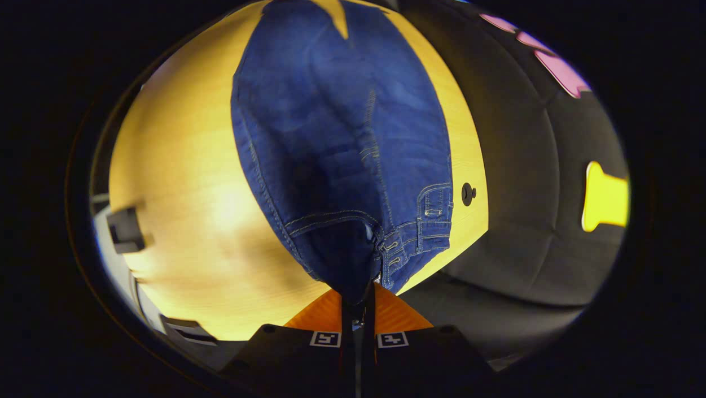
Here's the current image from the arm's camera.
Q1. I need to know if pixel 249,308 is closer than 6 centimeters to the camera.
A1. No.

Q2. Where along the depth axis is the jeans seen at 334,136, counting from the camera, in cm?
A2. 17.3

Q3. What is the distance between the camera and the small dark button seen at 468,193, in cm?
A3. 32.8

